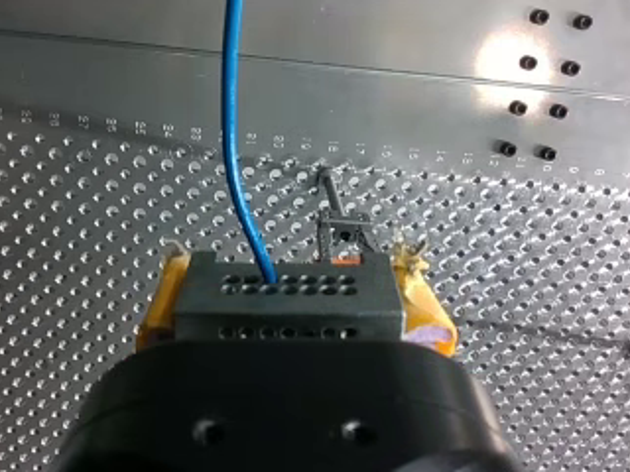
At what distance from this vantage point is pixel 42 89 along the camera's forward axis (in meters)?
0.43

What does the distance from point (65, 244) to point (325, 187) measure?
217mm

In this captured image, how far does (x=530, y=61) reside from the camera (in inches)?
17.29

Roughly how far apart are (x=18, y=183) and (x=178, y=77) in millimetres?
153

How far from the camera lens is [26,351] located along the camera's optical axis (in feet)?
1.49

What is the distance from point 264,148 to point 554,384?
1.090 feet

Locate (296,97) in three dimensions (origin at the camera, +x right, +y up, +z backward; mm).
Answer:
(-14, 103, -444)

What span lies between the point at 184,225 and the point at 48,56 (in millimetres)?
157

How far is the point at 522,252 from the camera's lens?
49.2 cm

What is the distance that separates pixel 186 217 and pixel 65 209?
0.313 feet

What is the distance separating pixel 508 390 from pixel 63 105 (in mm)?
443

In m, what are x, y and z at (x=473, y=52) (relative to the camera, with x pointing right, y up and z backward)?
(0.113, 0.132, -0.436)

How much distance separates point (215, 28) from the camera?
1.387 feet

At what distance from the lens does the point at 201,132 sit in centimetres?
45.1

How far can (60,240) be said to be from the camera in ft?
1.56

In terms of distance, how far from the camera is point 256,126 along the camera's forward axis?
45.1cm

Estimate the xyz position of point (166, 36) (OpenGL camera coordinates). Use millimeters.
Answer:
(-106, 143, -425)

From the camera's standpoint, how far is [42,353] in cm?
46.0
